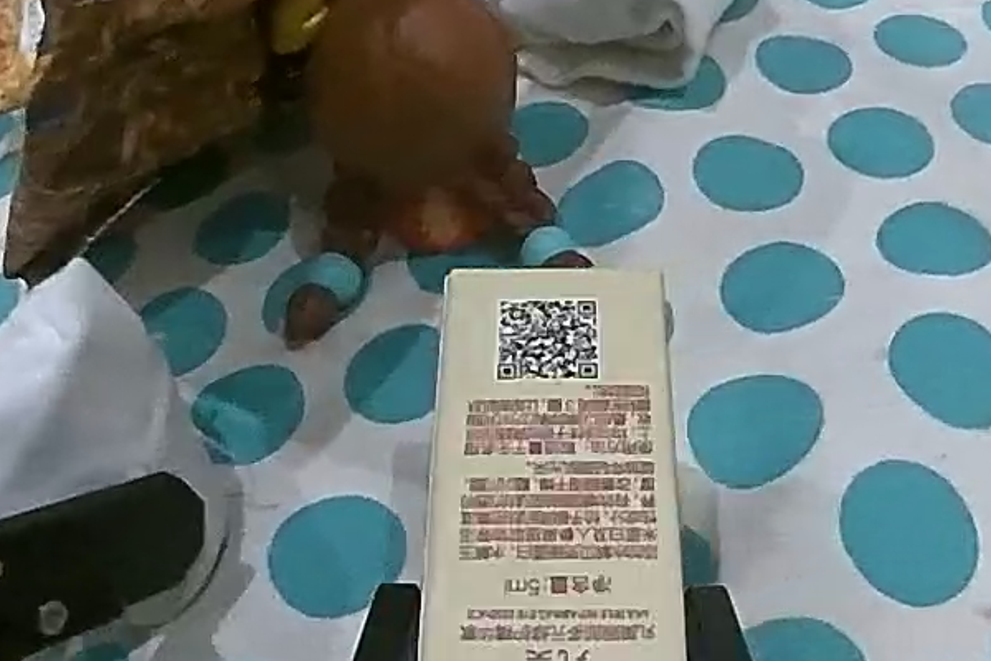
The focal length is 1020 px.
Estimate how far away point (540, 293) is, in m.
0.132
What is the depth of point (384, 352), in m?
0.200
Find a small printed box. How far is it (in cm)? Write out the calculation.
Position in the image: (552, 508)
Edge pixels: (428, 513), (679, 513)
Apparent size = 679 - 428 = 251 px
Real size ≈ 2.8 cm
Distance from the camera = focal length · real size / apparent size = 1020 · 2.8 / 251 = 11.4 cm
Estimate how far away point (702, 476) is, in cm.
16.9
